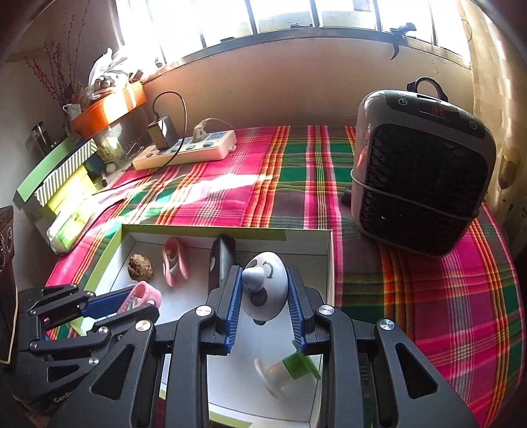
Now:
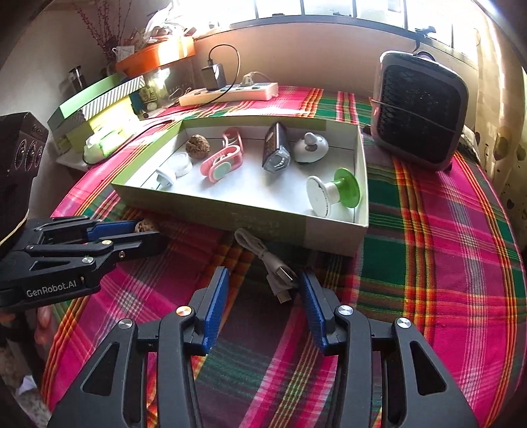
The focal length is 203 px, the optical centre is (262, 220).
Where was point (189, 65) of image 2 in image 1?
[142, 113]
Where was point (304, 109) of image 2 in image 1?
[265, 171]
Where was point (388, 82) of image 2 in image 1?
[377, 153]
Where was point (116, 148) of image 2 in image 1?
[76, 238]
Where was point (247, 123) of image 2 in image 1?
[188, 233]
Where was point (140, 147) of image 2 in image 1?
[96, 241]
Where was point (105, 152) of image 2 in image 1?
[66, 245]
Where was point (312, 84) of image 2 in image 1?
[277, 119]
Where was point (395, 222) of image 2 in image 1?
hidden
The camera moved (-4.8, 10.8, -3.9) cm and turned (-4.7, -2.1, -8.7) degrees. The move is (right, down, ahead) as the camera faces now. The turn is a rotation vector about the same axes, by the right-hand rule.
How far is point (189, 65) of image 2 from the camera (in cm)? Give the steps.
In image 1: (142, 113)
Lens distortion: too large to triangulate
Estimated depth ≈ 50.2 cm
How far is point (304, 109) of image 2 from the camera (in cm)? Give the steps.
In image 1: (265, 171)
Lens distortion: too large to triangulate
Estimated depth ≈ 31.9 cm
